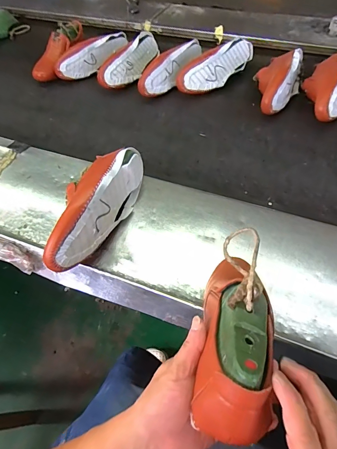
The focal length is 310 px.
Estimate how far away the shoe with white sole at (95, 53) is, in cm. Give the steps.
Opposite edges: (68, 80), (120, 32)
Real span parallel to the image plane ≈ 22.1 cm
Span in pixels = √((120 - 68)² + (80 - 32)²) = 71 px
Depth = focal length × real span / span in pixels = 310 × 22.1 / 71 = 96.5 cm
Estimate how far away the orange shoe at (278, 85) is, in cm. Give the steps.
Opposite edges: (300, 48), (263, 113)
Real span parallel to the image plane ≈ 19.3 cm
Span in pixels = √((300 - 263)² + (113 - 48)²) = 75 px
Depth = focal length × real span / span in pixels = 310 × 19.3 / 75 = 79.8 cm
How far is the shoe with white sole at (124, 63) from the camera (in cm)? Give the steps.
Opposite edges: (101, 85), (155, 41)
Real span parallel to the image plane ≈ 21.0 cm
Span in pixels = √((155 - 101)² + (85 - 41)²) = 70 px
Depth = focal length × real span / span in pixels = 310 × 21.0 / 70 = 93.0 cm
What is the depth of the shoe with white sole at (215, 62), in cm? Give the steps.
Opposite edges: (180, 91), (251, 43)
Real span parallel to the image plane ≈ 23.8 cm
Span in pixels = √((251 - 180)² + (91 - 43)²) = 86 px
Depth = focal length × real span / span in pixels = 310 × 23.8 / 86 = 85.8 cm
